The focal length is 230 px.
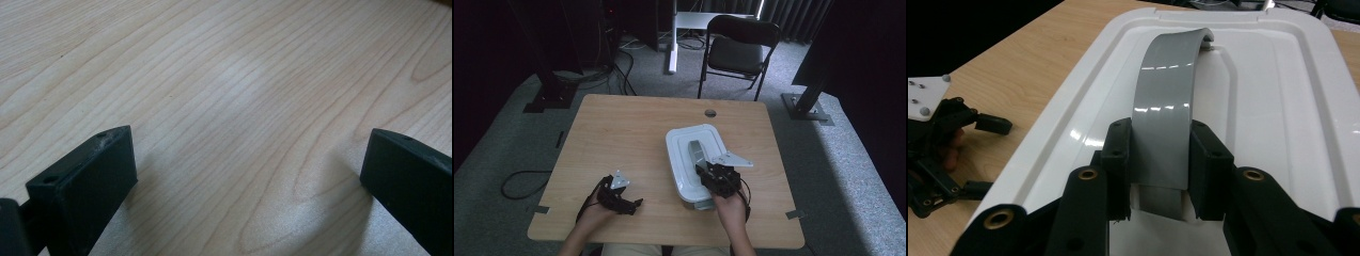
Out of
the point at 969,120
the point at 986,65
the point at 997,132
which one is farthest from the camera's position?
the point at 986,65

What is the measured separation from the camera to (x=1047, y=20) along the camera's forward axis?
538 millimetres

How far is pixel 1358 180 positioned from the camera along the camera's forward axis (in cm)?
9.1

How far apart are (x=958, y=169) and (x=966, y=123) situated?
61 mm

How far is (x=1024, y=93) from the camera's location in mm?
374

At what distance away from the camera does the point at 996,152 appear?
0.997ft

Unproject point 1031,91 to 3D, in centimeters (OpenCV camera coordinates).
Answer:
(-16.7, -6.0, 37.6)

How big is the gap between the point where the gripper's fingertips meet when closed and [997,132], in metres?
0.28

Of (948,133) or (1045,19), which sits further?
(1045,19)

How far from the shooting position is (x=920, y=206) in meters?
0.20

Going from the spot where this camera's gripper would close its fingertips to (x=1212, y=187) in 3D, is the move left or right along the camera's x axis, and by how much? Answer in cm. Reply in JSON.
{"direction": "right", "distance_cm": 1.7}

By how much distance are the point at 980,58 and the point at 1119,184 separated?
51.7 centimetres

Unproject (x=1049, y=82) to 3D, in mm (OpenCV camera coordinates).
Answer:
(-140, -75, 385)

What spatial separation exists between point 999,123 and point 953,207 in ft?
0.36

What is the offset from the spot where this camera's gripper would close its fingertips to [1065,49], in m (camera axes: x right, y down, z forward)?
(-0.140, -0.157, 0.333)

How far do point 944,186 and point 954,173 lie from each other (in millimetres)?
88

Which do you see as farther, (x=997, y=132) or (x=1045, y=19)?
(x=1045, y=19)

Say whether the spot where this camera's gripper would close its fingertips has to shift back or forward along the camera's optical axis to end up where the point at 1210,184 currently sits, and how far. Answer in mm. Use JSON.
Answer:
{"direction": "back", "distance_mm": 37}

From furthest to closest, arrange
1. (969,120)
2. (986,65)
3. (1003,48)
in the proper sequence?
(1003,48) → (986,65) → (969,120)

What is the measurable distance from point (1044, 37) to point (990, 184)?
1.157ft

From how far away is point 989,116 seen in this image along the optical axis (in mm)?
303

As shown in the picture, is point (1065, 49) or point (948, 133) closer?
point (948, 133)

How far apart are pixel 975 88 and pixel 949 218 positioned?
0.23 metres

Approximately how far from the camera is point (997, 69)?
429 millimetres

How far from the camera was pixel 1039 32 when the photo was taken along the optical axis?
1.660 feet

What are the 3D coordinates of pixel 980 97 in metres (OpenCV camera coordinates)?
(-0.253, -0.050, 0.382)

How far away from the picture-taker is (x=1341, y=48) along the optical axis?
35.4 cm
